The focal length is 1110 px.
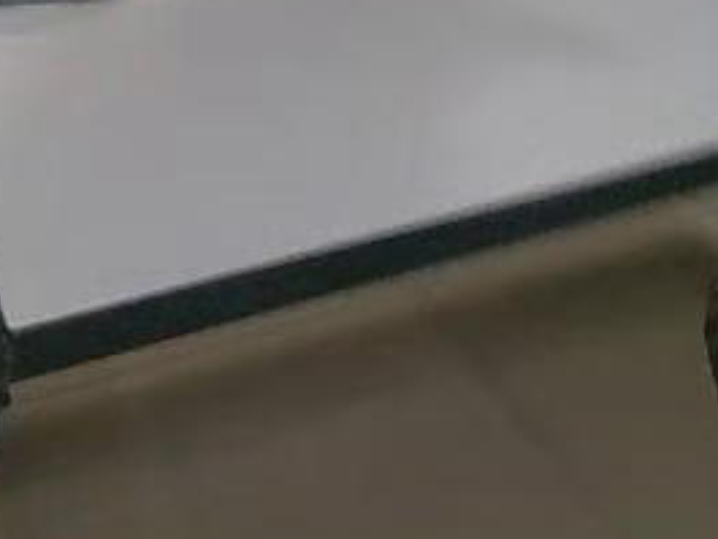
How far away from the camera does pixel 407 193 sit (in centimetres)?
32.9

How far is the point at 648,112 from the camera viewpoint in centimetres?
36.0

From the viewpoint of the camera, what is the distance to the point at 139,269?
30.4 centimetres

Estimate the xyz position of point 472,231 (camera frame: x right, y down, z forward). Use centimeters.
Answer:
(3.2, -1.1, 32.0)

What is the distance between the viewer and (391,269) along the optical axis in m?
0.316

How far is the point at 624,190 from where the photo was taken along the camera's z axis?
0.334 meters

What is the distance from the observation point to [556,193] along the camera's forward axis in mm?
326

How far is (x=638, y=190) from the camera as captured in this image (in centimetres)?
33.5

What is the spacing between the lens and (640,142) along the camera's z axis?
34.5 centimetres

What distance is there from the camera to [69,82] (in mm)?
396

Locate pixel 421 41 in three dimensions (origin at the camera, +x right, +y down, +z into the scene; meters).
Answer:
(0.023, -0.085, 0.410)

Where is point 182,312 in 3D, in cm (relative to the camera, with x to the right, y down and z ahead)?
(-4.8, 1.2, 29.9)
